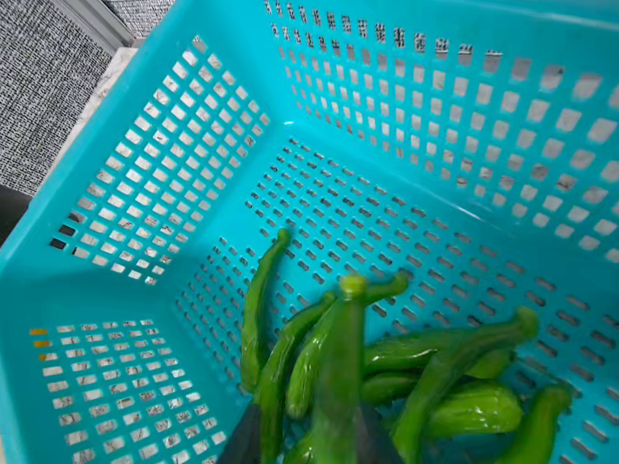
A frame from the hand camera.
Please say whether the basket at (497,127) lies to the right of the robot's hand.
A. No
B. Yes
B
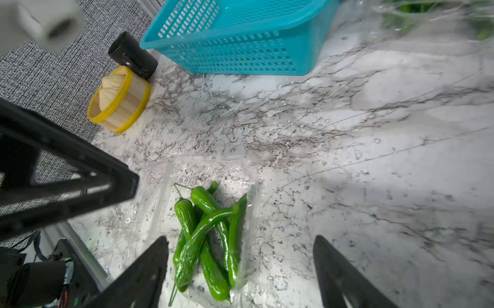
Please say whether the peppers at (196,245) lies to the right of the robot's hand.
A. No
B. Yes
A
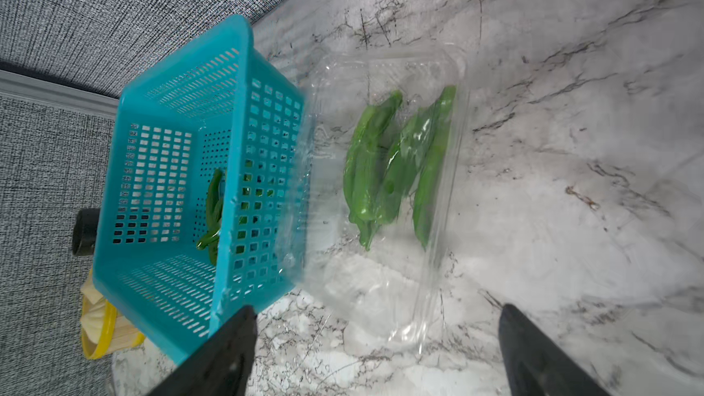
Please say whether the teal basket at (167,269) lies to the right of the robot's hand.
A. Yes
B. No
B
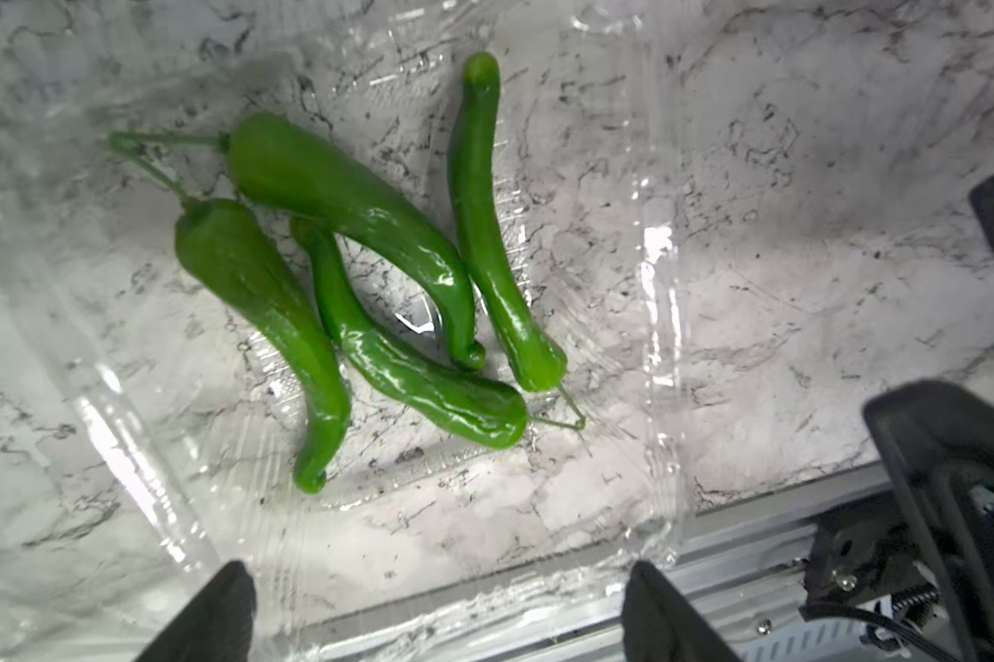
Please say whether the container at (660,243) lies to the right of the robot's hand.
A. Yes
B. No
A
